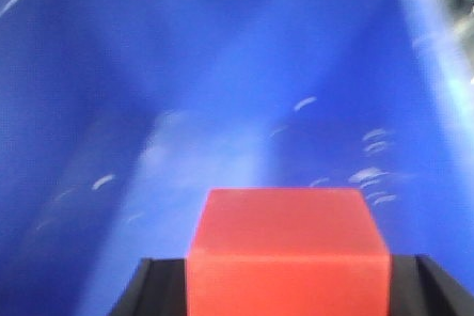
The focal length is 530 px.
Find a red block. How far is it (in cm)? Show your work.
Position in the image: (288, 264)
Edges: (188, 306), (388, 306)
Apparent span = 388 - 188 = 200 px
Actual span ~ 3.2 cm
Distance from the camera = focal length * actual span / apparent span = 530 * 3.2 / 200 = 8.5 cm
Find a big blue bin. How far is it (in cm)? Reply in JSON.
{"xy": [108, 95], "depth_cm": 57.2}
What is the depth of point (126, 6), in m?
0.511
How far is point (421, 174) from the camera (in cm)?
37.9
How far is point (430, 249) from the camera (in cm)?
35.4
